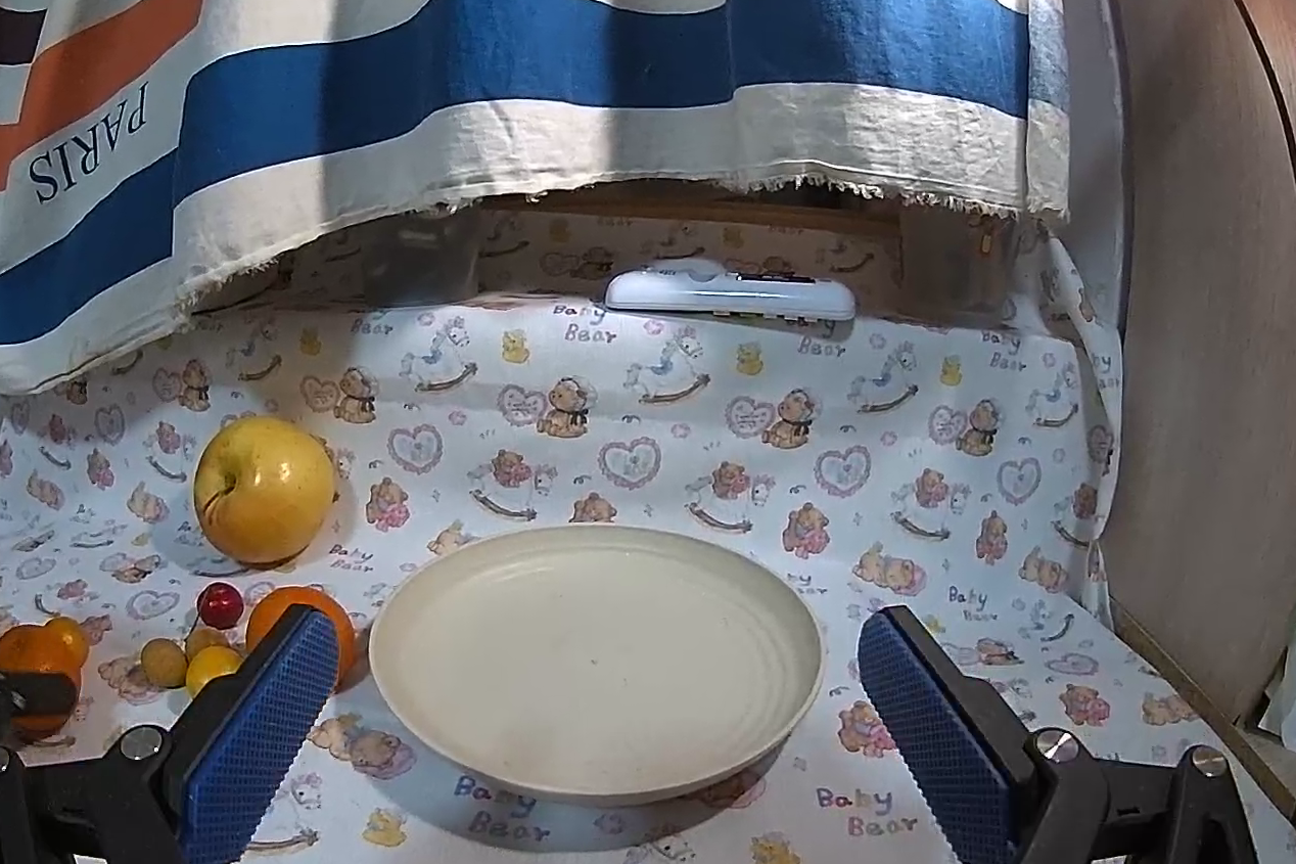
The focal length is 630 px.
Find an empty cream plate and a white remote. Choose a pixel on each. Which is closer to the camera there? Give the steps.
Empty cream plate: at (560, 718), depth ≈ 23.6 cm
White remote: at (729, 290), depth ≈ 33.6 cm
Depths: 23.6 < 33.6
Closer to the camera: empty cream plate
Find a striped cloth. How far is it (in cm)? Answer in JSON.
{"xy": [498, 45], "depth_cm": 25.4}
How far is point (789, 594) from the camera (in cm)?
28.7
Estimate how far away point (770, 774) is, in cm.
20.7
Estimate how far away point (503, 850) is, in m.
0.174
